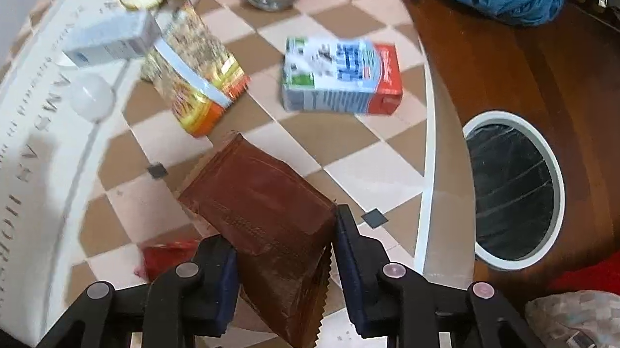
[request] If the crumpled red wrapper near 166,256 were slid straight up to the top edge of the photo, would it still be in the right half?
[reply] no
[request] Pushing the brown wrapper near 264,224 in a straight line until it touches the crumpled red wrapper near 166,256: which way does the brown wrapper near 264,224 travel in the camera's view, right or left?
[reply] left
